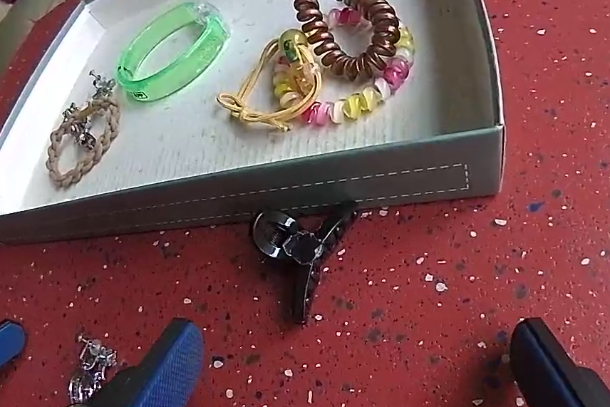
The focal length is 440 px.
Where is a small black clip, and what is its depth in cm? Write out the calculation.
Pixel: (280, 237)
Opposite edges: (252, 229), (321, 261)
Apparent span = √((321 - 252)² + (261 - 229)²) = 76 px
Physical span ≈ 2.4 cm
Distance from the camera = focal length · physical span / apparent span = 440 · 2.4 / 76 = 13.9 cm
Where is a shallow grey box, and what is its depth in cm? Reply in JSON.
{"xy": [181, 162], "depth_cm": 19.0}
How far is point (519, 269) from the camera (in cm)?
13.0
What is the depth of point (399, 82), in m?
0.172
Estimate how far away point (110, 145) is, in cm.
21.6
